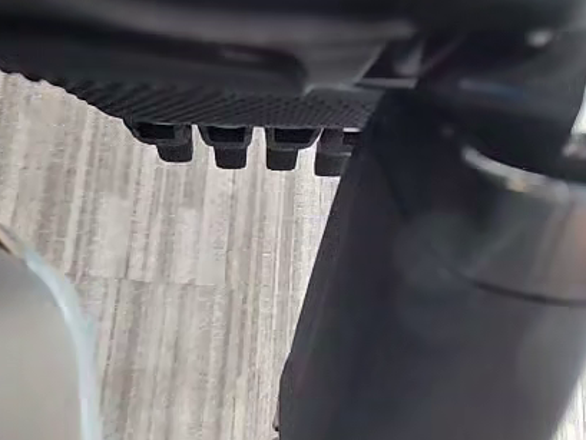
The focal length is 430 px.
The camera depth at the surface at (288, 62) is 47 mm.
Measured from the camera, the closer of the surface at (334, 43) and the surface at (209, 194) is the surface at (334, 43).
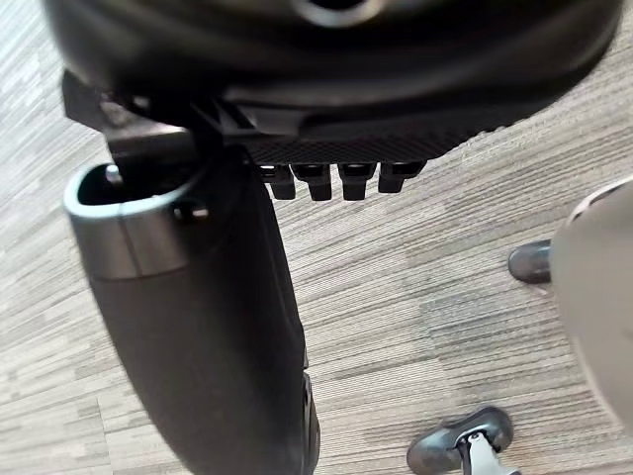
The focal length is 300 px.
The camera depth at the surface at (456, 236) is 544 mm.
Measured from the camera, the closer of the surface at (252, 430) and the surface at (371, 422) is the surface at (252, 430).
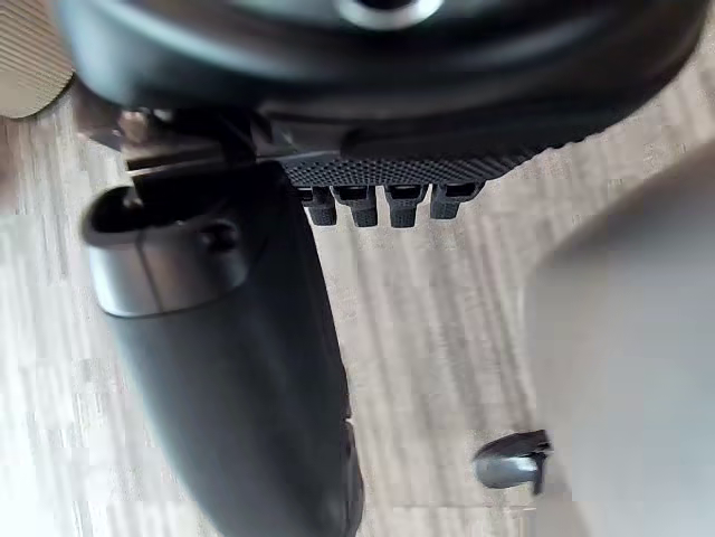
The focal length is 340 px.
The camera depth at the surface at (15, 204) is 873 mm.
Measured from the camera, the closer of the surface at (37, 473) and the surface at (318, 410) is the surface at (318, 410).
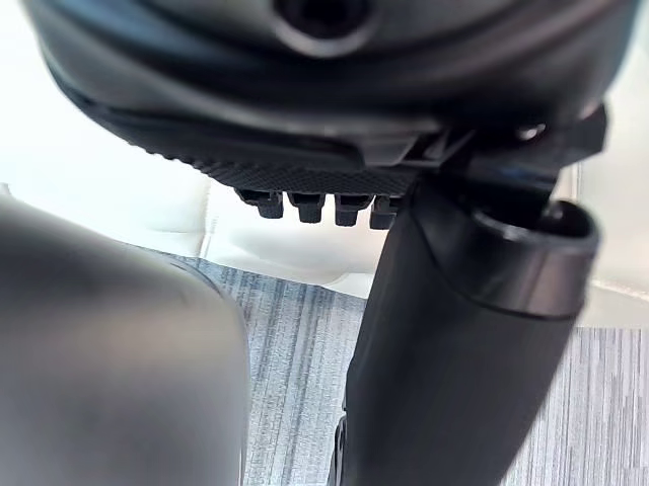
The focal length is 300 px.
The camera depth at the surface at (188, 194) is 242 mm.
Measured from the camera, the closer of the surface at (577, 446) and the surface at (114, 247) is the surface at (114, 247).
